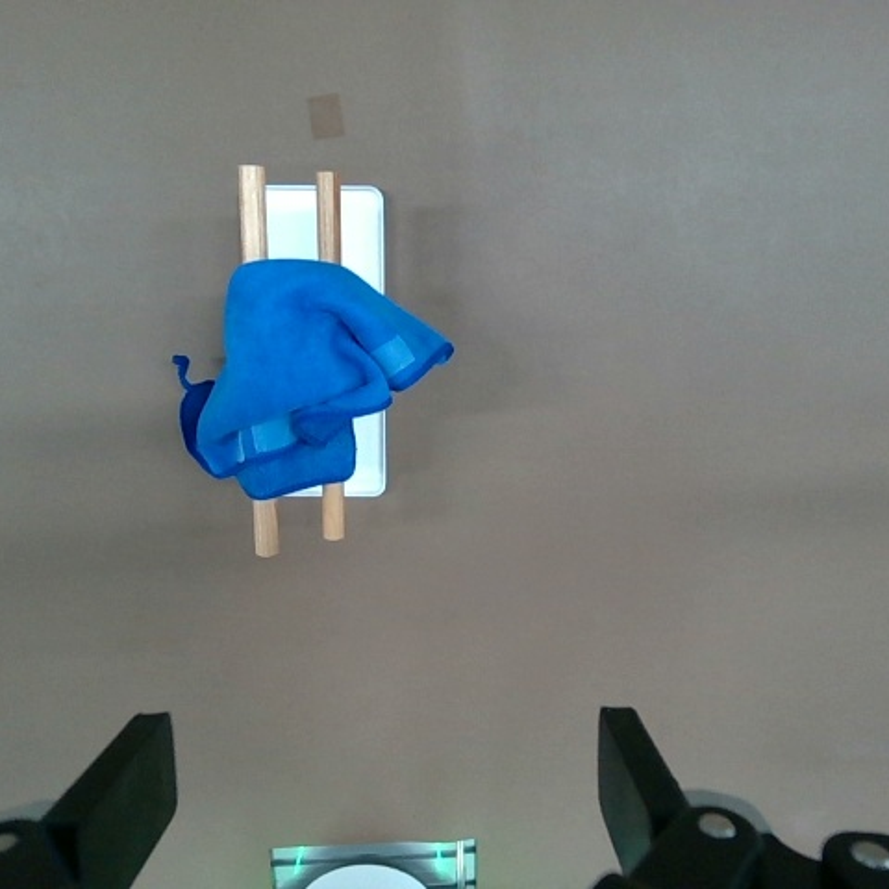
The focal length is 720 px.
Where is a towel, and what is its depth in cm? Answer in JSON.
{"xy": [321, 347], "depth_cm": 41.6}
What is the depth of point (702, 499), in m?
0.61
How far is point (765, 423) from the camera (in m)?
0.59
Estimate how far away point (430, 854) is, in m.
0.69
